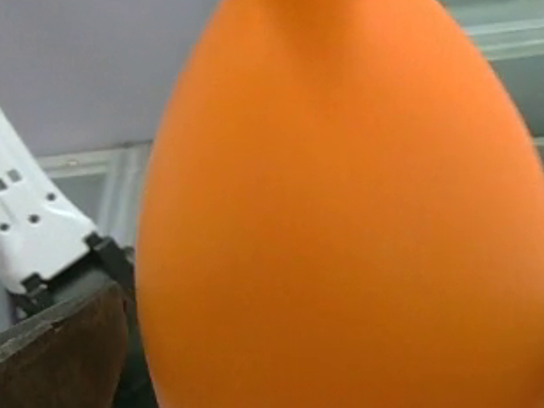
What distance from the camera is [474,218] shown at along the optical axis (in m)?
0.111

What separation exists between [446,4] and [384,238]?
1.699 feet

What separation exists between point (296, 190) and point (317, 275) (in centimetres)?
1.3

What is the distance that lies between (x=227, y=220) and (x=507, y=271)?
0.142 feet

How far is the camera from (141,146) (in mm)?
850

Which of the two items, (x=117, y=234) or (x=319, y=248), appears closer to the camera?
(x=319, y=248)

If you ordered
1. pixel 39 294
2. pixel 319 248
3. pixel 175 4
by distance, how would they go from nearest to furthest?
pixel 319 248
pixel 39 294
pixel 175 4

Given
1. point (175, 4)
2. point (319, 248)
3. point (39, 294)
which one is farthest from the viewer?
point (175, 4)

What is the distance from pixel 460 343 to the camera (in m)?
0.115

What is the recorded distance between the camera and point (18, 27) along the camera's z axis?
2.490ft

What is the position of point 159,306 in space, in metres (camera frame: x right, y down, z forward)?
(-0.017, 0.017, 0.126)

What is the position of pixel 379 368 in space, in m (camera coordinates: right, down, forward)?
(0.017, 0.025, 0.116)

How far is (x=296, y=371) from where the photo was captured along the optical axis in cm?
11.8

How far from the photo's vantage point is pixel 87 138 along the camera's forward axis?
33.58 inches

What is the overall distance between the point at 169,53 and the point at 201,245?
68.6 cm

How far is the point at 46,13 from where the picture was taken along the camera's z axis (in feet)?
2.455

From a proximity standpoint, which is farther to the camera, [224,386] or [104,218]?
[104,218]

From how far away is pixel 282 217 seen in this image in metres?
0.110

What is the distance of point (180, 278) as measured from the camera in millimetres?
120

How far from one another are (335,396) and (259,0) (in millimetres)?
60

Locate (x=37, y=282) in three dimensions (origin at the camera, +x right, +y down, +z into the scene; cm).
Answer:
(-14.6, 5.0, 50.8)

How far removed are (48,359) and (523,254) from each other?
0.246ft

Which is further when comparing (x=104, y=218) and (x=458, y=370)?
(x=104, y=218)
